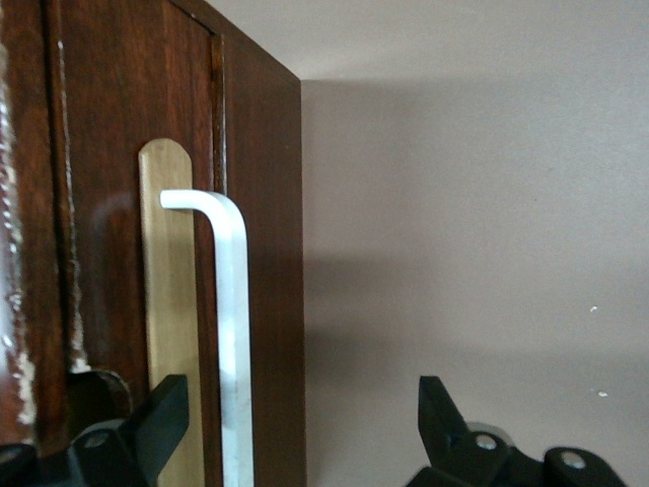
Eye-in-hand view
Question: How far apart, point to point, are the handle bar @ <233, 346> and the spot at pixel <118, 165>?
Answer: 0.078 metres

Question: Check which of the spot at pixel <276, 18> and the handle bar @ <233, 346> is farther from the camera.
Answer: The spot at pixel <276, 18>

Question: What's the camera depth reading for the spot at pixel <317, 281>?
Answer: 0.304 metres

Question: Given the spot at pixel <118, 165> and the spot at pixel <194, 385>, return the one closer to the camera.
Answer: The spot at pixel <118, 165>

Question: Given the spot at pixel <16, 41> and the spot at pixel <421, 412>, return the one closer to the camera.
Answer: The spot at pixel <16, 41>

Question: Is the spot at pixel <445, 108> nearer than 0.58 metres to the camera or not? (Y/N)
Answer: Y

